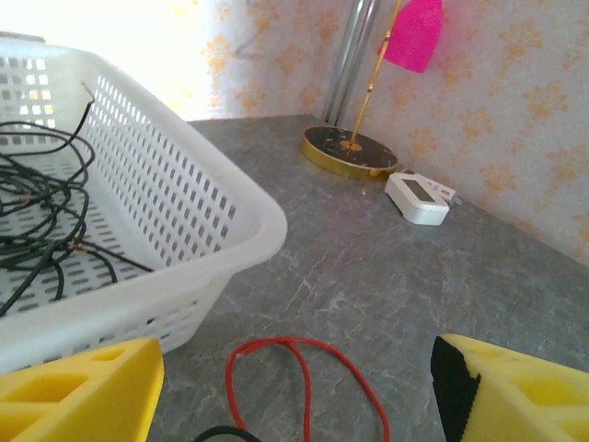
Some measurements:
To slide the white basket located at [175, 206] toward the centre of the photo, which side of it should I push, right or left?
left
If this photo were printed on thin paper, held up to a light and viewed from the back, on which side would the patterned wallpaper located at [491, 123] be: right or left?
left
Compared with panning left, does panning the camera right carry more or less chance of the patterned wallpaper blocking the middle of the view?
more
